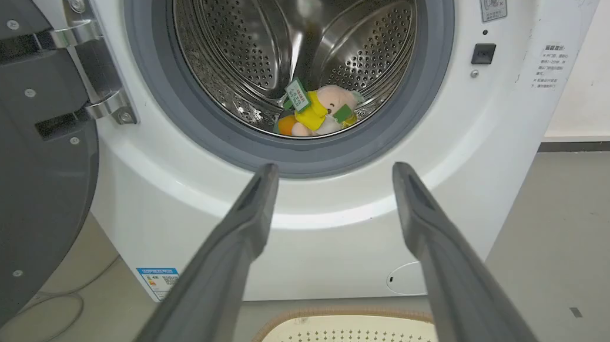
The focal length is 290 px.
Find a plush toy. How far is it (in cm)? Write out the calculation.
Pixel: (327, 117)
Opposite edges: (277, 128), (361, 97)
Size in the image = sqrt((361 - 277)^2 + (128 - 97)^2) = 90 px
Real size ≈ 15.1 cm
Distance = focal length * real size / size in the image = 290 * 15.1 / 90 = 48.7 cm
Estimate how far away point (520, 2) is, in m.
0.271
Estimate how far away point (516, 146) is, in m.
0.351
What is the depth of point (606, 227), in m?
0.712
